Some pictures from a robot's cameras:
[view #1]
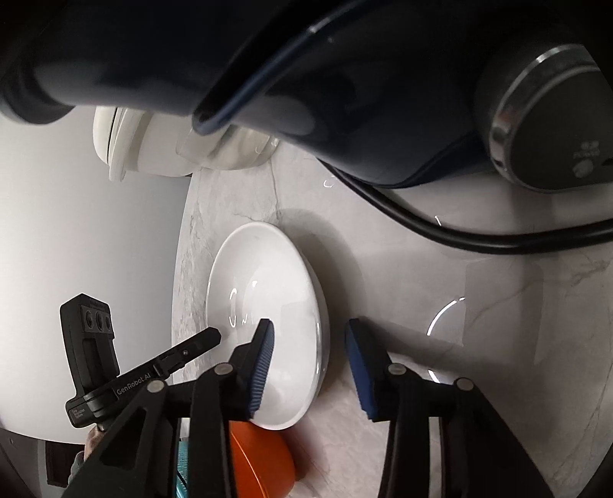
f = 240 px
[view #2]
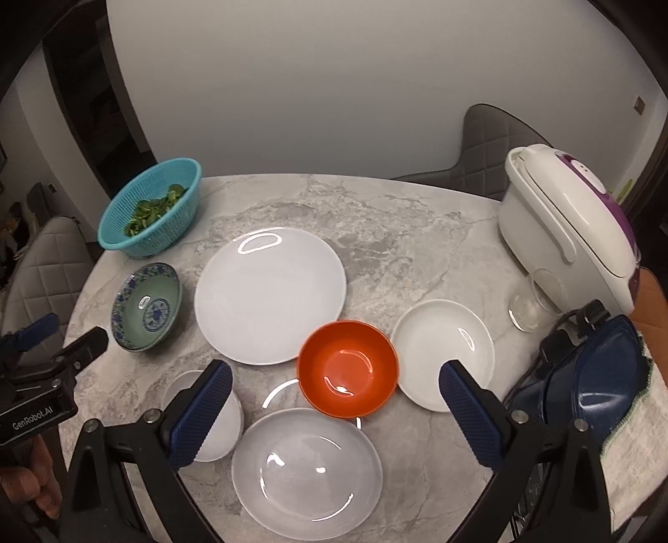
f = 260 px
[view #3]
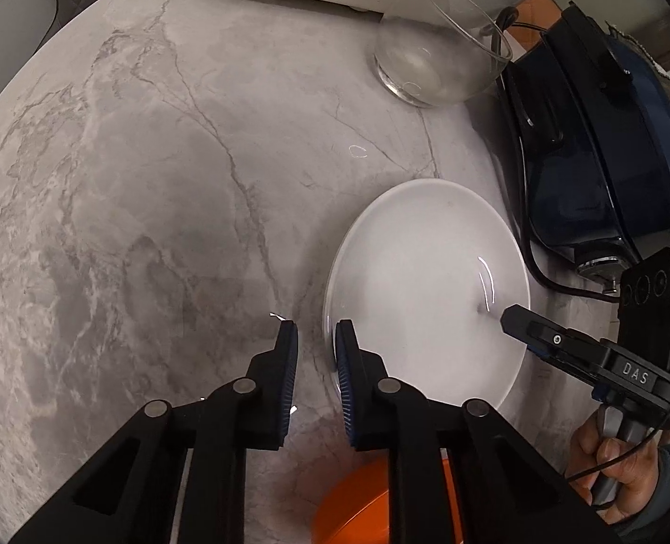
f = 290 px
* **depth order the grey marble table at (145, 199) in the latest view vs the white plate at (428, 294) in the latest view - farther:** The white plate
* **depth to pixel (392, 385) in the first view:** 70 mm
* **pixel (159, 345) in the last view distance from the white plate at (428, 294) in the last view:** 147 mm
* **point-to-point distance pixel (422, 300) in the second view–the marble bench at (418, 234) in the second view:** 127 mm
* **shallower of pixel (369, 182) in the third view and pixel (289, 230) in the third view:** Pixel (289, 230) in the third view
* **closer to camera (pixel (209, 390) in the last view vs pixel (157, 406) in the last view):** Pixel (157, 406) in the last view
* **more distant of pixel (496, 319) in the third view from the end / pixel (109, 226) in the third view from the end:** Pixel (109, 226) in the third view from the end
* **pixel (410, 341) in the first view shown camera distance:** 108 mm
